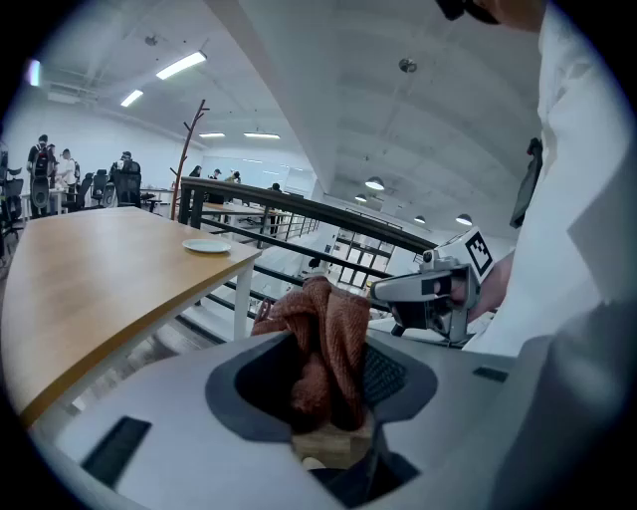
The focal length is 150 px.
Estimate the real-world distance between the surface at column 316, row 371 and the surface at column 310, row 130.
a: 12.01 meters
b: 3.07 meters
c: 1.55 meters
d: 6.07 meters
b
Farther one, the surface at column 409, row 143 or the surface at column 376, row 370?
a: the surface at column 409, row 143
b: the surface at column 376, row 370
a
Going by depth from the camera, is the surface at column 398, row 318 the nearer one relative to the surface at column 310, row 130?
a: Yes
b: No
a
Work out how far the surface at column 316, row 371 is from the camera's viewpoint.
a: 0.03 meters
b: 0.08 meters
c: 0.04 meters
b
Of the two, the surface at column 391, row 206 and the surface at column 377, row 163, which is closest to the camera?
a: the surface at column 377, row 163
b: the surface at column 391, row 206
a
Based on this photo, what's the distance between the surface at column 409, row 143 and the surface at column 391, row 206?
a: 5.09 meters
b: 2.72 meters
b
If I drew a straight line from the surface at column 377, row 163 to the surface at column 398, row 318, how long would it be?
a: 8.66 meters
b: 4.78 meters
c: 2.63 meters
b
